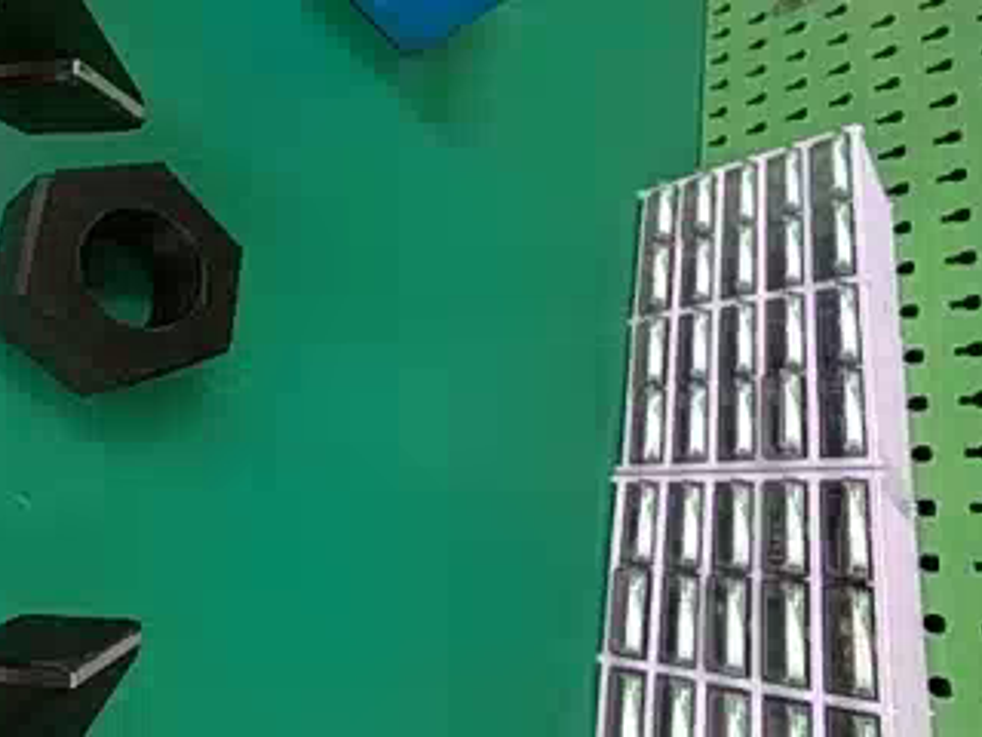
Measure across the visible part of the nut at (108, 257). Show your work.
Real size ≈ 8.6 cm
Edges: (101, 166), (120, 387)
Apparent size = √((120 − 101)² + (387 − 166)²) = 222 px
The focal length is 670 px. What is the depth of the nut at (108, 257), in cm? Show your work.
Depth = focal length × real size / apparent size = 670 × 8.6 / 222 = 26.0 cm
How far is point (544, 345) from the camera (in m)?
0.581
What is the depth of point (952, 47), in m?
0.736
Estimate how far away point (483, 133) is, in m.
0.548
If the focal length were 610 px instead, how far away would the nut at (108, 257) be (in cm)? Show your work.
Depth = focal length × real size / apparent size = 610 × 8.6 / 222 = 23.6 cm
